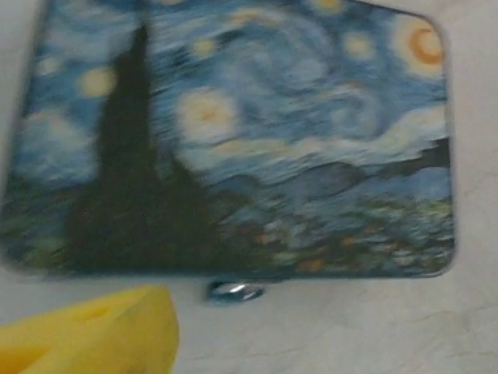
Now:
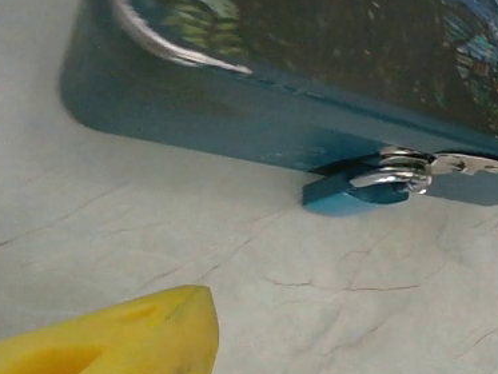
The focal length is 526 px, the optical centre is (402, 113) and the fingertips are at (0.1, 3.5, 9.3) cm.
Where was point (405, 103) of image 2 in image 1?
[179, 266]
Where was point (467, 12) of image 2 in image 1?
[232, 195]
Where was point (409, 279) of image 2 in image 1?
[297, 343]
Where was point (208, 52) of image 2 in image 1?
[50, 268]
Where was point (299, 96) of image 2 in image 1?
[108, 276]
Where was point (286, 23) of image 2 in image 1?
[96, 240]
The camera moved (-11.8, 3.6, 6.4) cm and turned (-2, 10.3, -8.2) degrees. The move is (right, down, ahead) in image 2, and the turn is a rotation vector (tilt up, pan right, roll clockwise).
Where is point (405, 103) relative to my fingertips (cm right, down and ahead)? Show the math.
Match in image 1: (179, 266)
Lens distortion: small
Corrected for the turn = (179, 266) rotated by (2, -10.3, 8.2) degrees = (39, 218)
Disparity in x = 39 - 405 = -366 px
Pixels from centre = 39 - 402 = -363 px
Depth = (focal length · move right - pixels from centre · move ahead) / disparity = (526 · (-11.8) - (-363) · 6.4) / (-366) = (-6206.8 - (-2323.2)) / (-366) = -3883.6 / (-366) = 10.6 cm
Right of the camera = (x - centre x) · depth / focal length = (405 - 402) · 10.6 / 526 = 0.1 cm
Down from the camera = (y - centre y) · depth / focal length = (103 - 113) · 10.6 / 526 = -0.2 cm
Offset = (right, down, depth) - fingertips = (0.1, -0.2, 10.6) - (0.1, 3.5, 9.3) = (0.0, -3.7, 1.3) cm
Between the fingers? no
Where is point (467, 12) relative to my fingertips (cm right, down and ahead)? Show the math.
Match in image 1: (232, 195)
Lens distortion: small
Corrected for the turn = (232, 195) rotated by (2, -10.3, 8.2) degrees = (111, 148)
Disparity in x = 111 - 467 = -356 px
Pixels from centre = 111 - 402 = -291 px
Depth = (focal length · move right - pixels from centre · move ahead) / disparity = (526 · (-11.8) - (-291) · 6.4) / (-356) = (-6206.8 - (-1862.4)) / (-356) = -4344.4 / (-356) = 12.2 cm
Right of the camera = (x - centre x) · depth / focal length = (467 - 402) · 12.2 / 526 = 1.5 cm
Down from the camera = (y - centre y) · depth / focal length = (12 - 113) · 12.2 / 526 = -2.3 cm
Offset = (right, down, depth) - fingertips = (1.5, -2.3, 12.2) - (0.1, 3.5, 9.3) = (1.4, -5.8, 2.9) cm
Between the fingers? no
